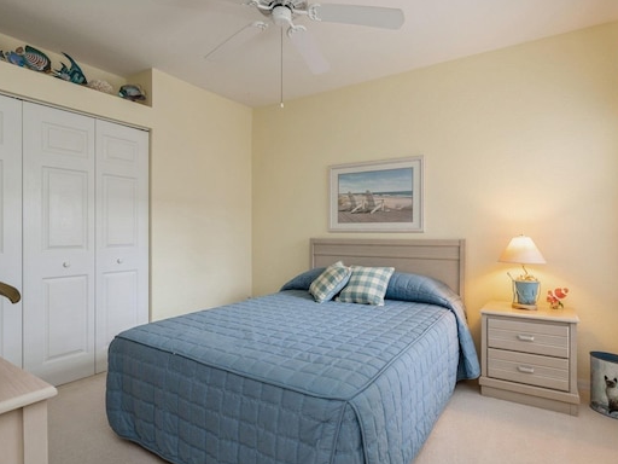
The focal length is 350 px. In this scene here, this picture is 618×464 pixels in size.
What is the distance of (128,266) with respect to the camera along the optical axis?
3.24m

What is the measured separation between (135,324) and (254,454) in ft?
7.49

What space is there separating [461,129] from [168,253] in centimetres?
293

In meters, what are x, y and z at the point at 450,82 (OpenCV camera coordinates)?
(1.24, -1.30, 3.04)

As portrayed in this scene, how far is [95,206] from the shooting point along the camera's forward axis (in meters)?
3.02

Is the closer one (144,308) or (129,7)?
(129,7)

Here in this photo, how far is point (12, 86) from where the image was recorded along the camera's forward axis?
8.33 feet

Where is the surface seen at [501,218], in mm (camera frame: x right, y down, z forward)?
(1566, -112, 2820)

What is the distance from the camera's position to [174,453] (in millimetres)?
1735

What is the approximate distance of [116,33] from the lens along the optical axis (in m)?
2.73

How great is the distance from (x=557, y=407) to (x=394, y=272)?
1420mm

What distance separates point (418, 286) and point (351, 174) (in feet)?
4.48

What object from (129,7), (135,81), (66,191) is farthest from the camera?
(135,81)

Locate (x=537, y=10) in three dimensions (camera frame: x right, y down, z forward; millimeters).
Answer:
(1525, -1474, 2309)

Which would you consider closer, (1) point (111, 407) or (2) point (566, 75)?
(1) point (111, 407)

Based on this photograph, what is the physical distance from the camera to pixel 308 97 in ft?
12.7

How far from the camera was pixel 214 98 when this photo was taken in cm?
389

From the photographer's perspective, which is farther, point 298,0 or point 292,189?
point 292,189

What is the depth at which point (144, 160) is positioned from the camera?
333cm

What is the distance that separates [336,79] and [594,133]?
2.17 metres

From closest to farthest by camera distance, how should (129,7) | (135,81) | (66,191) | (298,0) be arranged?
(298,0), (129,7), (66,191), (135,81)

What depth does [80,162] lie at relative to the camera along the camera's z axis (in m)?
2.92

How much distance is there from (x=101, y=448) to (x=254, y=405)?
3.84 feet
